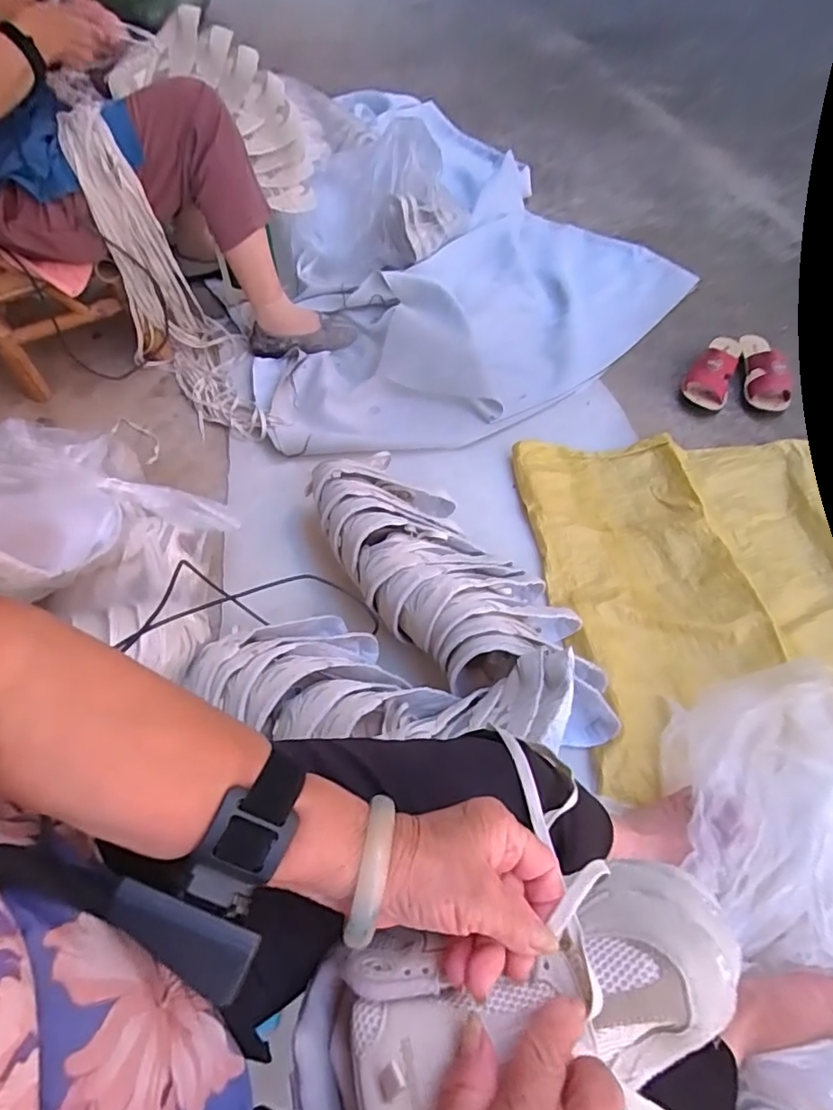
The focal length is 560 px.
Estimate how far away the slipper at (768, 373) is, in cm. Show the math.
Edges: (762, 337), (768, 412)
Actual size across the line of sight ~ 15.8 cm
Apparent size = sqrt((768 - 762)**2 + (412 - 337)**2) = 75 px
Distance = focal length * actual size / apparent size = 560 * 15.8 / 75 = 118.0 cm
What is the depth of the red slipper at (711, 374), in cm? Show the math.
Edges: (723, 336), (700, 409)
Actual size across the line of sight ~ 15.7 cm
Apparent size = sqrt((723 - 700)**2 + (409 - 336)**2) = 77 px
Distance = focal length * actual size / apparent size = 560 * 15.7 / 77 = 114.2 cm
